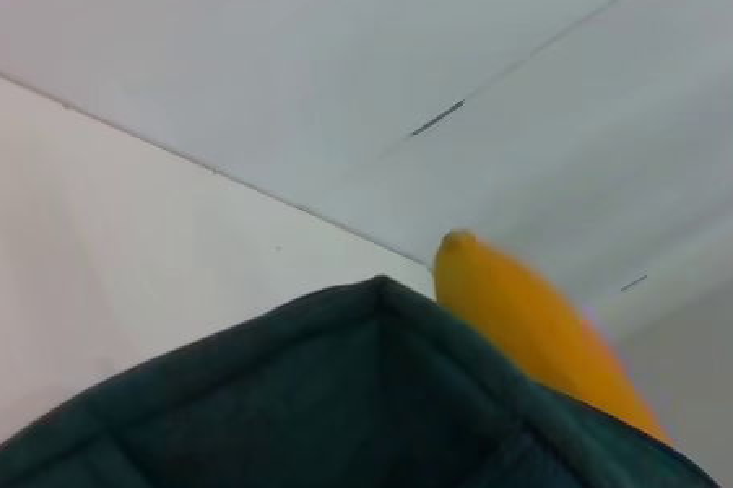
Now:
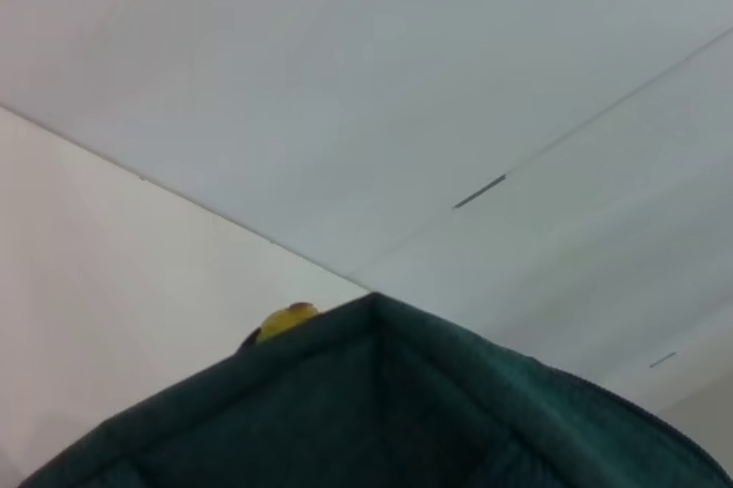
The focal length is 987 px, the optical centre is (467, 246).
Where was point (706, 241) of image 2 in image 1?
[678, 163]
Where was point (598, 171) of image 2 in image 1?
[565, 93]
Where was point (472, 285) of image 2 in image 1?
[436, 212]
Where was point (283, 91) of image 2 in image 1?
[218, 12]
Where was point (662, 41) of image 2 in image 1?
out of view
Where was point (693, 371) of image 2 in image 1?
[666, 291]
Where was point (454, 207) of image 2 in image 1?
[413, 132]
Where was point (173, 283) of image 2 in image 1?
[105, 220]
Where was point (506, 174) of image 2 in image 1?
[467, 98]
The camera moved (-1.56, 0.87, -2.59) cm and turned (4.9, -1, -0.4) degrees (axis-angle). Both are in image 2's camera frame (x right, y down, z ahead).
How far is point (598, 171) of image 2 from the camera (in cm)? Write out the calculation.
Match in image 1: (565, 93)
Lens distortion: small
Corrected for the turn = (565, 93) rotated by (-4.9, 1, 0.4) degrees = (582, 179)
Disparity in x = 582 - 598 = -16 px
Pixels from centre = 582 - 467 = 115 px
Depth = (focal length * move right - pixels from centre * move ahead) / disparity = (987 * (-1.56) - 115 * (-2.59)) / (-16) = (-1539.72 - (-297.85)) / (-16) = -1241.87 / (-16) = 77.6 cm
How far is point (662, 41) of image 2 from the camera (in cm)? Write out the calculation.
Match in image 1: out of view, so can't triangulate
Depth ≈ 64.4 cm
